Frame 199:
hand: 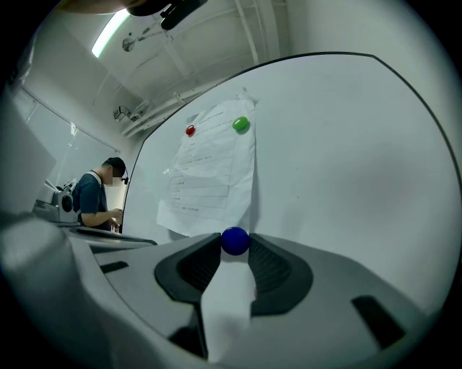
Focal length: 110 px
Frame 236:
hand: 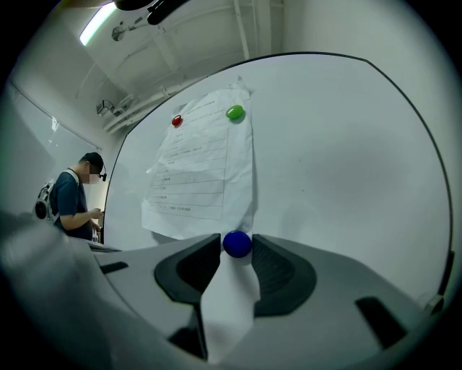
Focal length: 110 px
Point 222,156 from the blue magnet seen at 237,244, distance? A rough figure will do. around 11 cm
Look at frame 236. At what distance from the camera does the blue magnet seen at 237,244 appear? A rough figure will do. around 10 cm
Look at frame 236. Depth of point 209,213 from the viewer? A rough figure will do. around 13 cm
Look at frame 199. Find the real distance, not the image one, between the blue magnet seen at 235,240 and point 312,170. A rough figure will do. around 12 cm
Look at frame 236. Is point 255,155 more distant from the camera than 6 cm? yes
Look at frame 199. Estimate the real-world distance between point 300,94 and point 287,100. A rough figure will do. around 3 cm
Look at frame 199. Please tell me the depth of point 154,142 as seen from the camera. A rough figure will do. around 43 cm
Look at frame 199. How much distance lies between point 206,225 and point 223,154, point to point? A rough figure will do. around 12 cm
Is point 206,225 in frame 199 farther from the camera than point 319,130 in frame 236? yes
